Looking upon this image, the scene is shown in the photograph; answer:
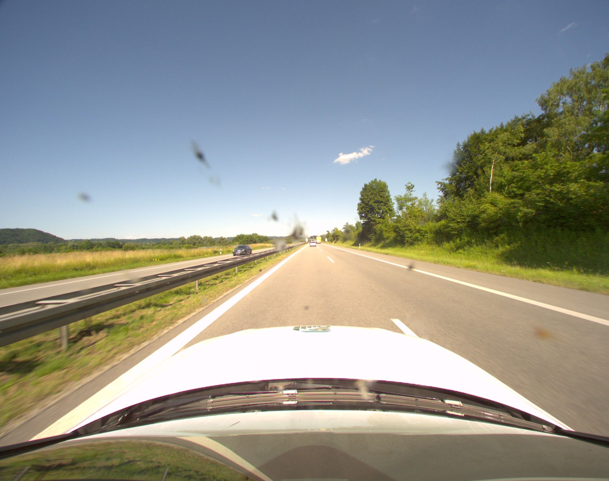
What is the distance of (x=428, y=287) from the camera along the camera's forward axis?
7076 mm

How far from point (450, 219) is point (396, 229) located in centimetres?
979

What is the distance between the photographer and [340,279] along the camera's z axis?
8901 mm

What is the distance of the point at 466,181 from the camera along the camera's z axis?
1547 inches

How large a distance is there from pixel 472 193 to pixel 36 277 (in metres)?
34.7

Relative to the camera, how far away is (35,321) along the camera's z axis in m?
2.86

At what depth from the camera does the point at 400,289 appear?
22.7 feet

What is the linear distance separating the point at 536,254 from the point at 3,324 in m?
18.3

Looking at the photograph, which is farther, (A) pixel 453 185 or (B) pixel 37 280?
(A) pixel 453 185

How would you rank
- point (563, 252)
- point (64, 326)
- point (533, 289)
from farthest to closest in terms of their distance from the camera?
point (563, 252), point (533, 289), point (64, 326)

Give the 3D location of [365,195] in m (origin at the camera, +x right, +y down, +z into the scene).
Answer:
(11.61, -8.72, 46.32)

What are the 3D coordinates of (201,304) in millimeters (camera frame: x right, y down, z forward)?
(-2563, 1558, 5470)

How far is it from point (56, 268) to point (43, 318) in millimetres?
22089

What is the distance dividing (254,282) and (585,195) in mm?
16554

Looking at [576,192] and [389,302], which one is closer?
[389,302]

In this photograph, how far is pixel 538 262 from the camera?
11.8m

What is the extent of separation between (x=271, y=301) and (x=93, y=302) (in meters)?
3.28

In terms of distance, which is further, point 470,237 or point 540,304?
point 470,237

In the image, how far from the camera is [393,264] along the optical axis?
1373cm

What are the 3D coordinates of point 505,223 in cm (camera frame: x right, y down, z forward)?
(1352, -108, 1563)

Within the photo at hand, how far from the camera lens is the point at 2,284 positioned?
11.7m

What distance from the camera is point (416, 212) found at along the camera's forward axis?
1148 inches

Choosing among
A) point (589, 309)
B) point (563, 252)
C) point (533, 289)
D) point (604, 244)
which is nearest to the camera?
point (589, 309)
